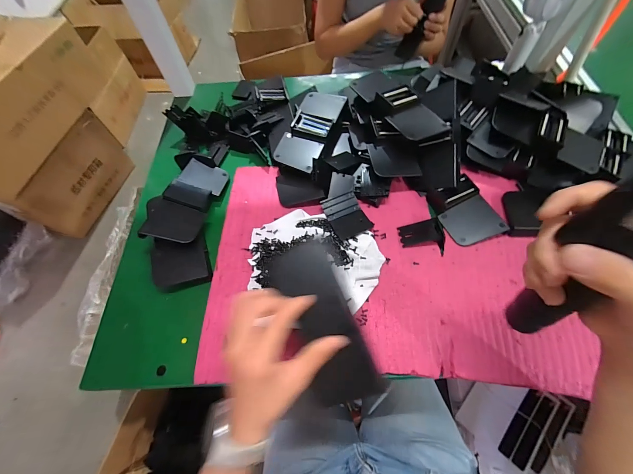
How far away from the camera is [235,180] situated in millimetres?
474

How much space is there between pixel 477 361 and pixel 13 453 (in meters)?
1.627

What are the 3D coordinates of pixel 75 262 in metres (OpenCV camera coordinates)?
(-1.150, 0.124, 1.326)

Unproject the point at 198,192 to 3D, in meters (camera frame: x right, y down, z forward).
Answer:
(-0.182, -0.069, 0.428)

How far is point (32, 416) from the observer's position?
42.13 inches

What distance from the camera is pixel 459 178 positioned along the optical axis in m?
0.409

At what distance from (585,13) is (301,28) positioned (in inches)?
44.99

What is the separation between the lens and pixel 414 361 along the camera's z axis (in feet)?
1.078

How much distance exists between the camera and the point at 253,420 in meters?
0.254

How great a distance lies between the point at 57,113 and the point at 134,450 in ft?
4.010

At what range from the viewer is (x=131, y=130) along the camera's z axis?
70.90 inches

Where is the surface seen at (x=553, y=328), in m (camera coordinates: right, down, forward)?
(0.289, 0.112, 0.338)

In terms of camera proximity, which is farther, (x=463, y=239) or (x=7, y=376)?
(x=7, y=376)

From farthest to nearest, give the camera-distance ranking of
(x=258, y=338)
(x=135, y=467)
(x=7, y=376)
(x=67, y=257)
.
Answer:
(x=67, y=257) > (x=7, y=376) > (x=135, y=467) > (x=258, y=338)

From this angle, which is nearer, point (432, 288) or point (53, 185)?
point (432, 288)

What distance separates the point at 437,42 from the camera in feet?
2.588

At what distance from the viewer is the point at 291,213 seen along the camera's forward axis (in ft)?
1.410

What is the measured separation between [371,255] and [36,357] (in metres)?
1.511

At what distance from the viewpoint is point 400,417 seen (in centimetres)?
50.4

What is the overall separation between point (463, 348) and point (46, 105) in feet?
4.853

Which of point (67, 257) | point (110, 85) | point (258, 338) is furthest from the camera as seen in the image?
point (110, 85)

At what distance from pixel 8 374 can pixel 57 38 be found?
4.240 feet

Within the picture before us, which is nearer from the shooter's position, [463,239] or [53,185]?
[463,239]
